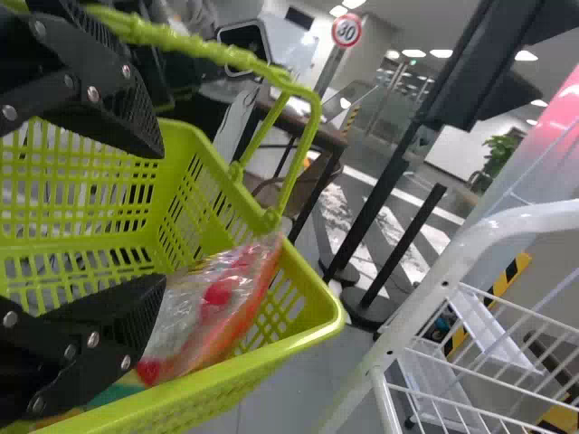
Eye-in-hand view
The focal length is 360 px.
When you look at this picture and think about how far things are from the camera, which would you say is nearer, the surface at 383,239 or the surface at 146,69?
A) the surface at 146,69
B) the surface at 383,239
A
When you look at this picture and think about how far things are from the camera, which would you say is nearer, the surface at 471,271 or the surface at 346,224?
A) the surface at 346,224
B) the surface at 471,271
B
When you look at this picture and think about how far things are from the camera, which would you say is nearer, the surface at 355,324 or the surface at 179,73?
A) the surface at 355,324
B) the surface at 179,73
B
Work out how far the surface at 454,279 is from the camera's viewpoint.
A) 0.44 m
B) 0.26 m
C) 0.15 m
B
